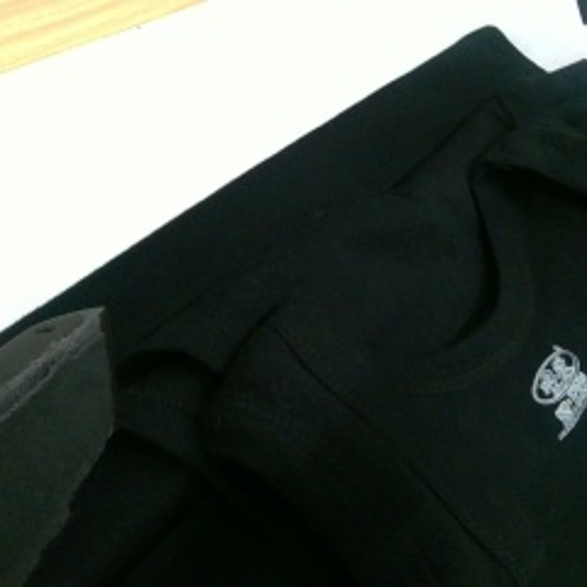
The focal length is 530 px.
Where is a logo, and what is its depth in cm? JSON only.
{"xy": [563, 387], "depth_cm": 19.6}
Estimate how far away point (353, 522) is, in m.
0.133
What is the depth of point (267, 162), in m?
0.226
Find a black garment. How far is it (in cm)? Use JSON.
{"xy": [507, 218], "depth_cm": 22.4}
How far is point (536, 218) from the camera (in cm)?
22.4
